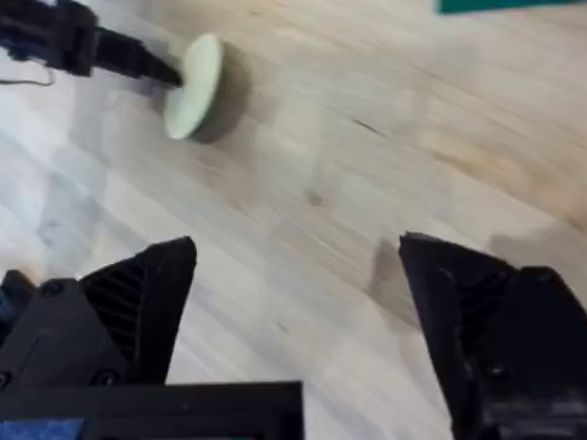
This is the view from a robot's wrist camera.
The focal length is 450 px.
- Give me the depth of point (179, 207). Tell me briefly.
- 50.4 cm from the camera.
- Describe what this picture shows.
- Two black gripper fingers reach over a light wood-look surface, with a pale round disc held or touched by a black arm-like object at the top left and a bit of green at the top right.
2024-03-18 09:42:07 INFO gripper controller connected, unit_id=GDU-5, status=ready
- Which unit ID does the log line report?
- The log line reports unit ID GDU-5.
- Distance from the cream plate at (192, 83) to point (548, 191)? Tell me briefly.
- Roughly 36.2 cm in a straight line.
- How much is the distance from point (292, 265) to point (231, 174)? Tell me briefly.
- About 11.9 cm, straight-line.
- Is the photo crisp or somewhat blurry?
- Somewhat blurry
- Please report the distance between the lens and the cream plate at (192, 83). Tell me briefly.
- 48.7 cm.
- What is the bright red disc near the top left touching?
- The disc is pale cream, not red; it touches a black arm-like object.
